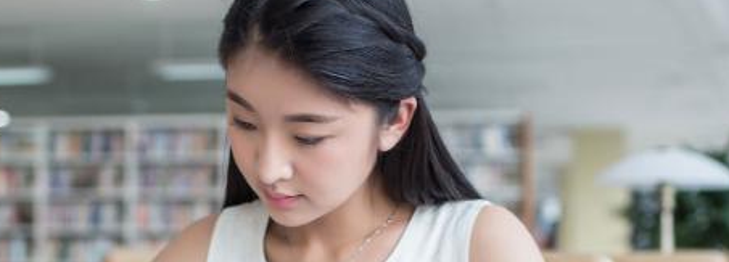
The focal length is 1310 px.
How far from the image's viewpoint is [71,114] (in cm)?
930

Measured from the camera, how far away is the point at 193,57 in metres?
6.05

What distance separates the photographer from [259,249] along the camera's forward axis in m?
1.18

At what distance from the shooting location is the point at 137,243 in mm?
9324

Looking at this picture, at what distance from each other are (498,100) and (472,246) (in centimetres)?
1047

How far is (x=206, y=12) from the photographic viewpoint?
3.40m

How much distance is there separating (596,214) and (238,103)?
19.8 m

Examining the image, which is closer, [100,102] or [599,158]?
[100,102]

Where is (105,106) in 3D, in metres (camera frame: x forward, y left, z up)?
(9.33, 1.85, 0.17)

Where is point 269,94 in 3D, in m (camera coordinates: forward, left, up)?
(0.99, 0.07, 0.03)

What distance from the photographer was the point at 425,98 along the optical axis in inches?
45.1

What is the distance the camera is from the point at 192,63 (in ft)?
23.7

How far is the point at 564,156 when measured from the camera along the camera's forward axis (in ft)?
74.3

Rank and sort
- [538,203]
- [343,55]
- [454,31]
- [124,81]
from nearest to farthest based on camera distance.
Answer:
1. [343,55]
2. [454,31]
3. [124,81]
4. [538,203]

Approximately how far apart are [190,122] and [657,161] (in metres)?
4.22

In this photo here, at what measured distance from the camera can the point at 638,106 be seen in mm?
15858

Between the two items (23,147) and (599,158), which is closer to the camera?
(23,147)

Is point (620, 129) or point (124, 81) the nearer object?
point (124, 81)

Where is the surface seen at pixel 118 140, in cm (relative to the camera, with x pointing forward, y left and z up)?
(934, 176, -7)

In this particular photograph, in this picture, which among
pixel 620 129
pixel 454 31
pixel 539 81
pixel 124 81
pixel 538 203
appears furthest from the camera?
pixel 538 203

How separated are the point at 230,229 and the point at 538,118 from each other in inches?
604

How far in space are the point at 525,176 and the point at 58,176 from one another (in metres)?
3.35

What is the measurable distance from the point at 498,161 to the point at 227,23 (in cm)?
834
